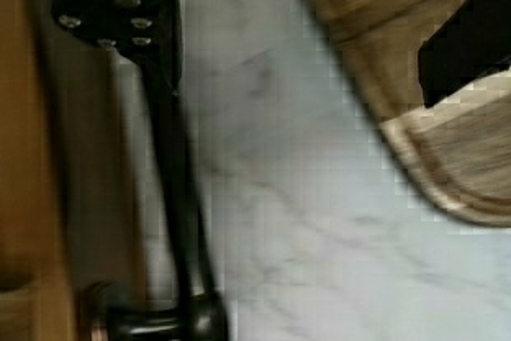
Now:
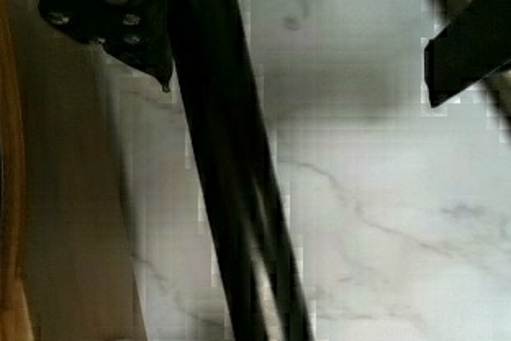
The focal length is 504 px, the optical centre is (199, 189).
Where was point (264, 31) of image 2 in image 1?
[245, 98]
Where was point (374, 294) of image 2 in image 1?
[307, 270]
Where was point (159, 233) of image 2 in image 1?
hidden
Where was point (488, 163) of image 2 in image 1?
[384, 189]
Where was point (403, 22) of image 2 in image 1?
[334, 96]
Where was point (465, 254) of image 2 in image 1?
[367, 247]
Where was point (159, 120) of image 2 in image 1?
hidden
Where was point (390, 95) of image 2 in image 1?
[324, 143]
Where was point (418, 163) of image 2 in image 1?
[340, 187]
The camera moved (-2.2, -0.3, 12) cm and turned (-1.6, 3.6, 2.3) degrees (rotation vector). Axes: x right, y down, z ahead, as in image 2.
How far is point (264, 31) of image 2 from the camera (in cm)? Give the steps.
In image 1: (245, 98)
Lens distortion: small
With the camera's turn undone = (245, 98) rotated by (1.6, -3.6, -2.3) degrees = (209, 83)
Shift in x = 209 − 264 = -55 px
Pixels from centre = 209 − 199 = 10 px
Depth = (focal length × move right − pixels from centre × move ahead) / shift = (504 × (-2.2) − 10 × 12) / (-55) = (-1108.8 − 120) / (-55) = -1228.8 / (-55) = 22.3 cm
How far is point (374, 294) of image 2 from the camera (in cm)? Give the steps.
In image 1: (307, 270)
Lens distortion: small
With the camera's turn undone = (307, 270) rotated by (1.6, -3.6, -2.3) degrees = (277, 251)
Shift in x = 277 − 374 = -97 px
Pixels from centre = 277 − 199 = 78 px
Depth = (focal length × move right − pixels from centre × move ahead) / shift = (504 × (-2.2) − 78 × 12) / (-97) = (-1108.8 − 936) / (-97) = -2044.8 / (-97) = 21.1 cm
